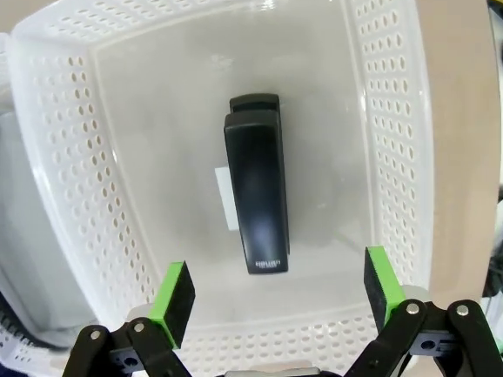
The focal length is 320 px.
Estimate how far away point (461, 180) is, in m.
0.221
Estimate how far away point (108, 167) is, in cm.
21.6
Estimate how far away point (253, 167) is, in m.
0.174
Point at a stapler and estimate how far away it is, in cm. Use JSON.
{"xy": [257, 189], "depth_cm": 17.9}
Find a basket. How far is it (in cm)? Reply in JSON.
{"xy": [392, 133], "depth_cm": 17.7}
